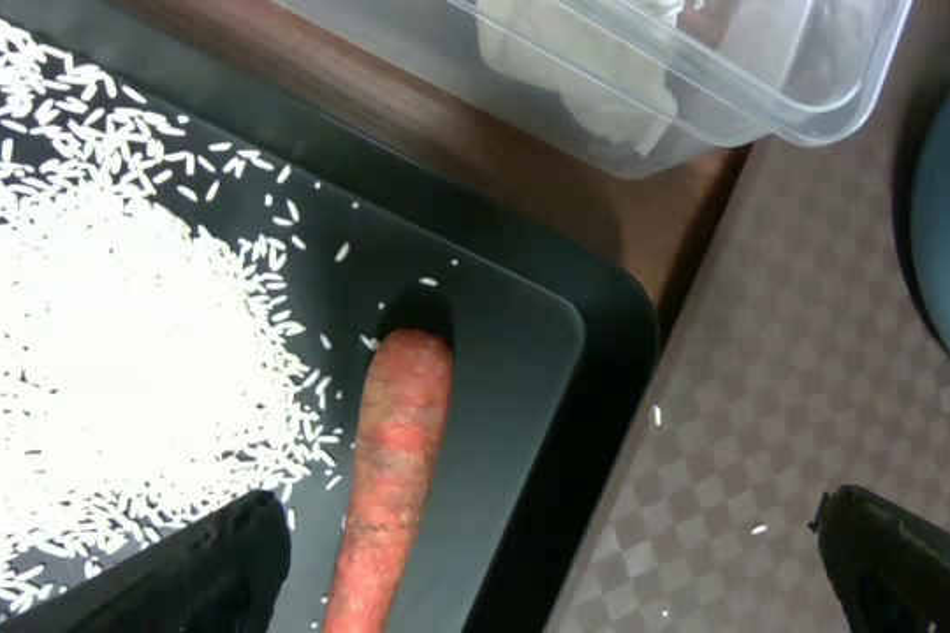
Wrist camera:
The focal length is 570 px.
[request] Distance from the jaw tips to the shallow black rectangular tray at x=509, y=334 along the approach axis in cm? No need to be exact.
[reply] 11 centimeters
[request] Horizontal alignment with the shallow black rectangular tray at x=509, y=334 requires moving which way, left or right?
[reply] left
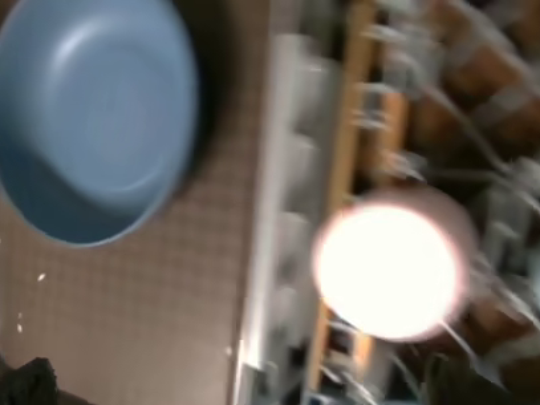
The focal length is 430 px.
[request] Distance from the jaw tips to the serving tray at x=130, y=331 along the approach axis in cm? No need to be exact.
[reply] 23 centimeters
[request] Horizontal alignment with the serving tray at x=130, y=331 requires moving which way, left or right?
[reply] left
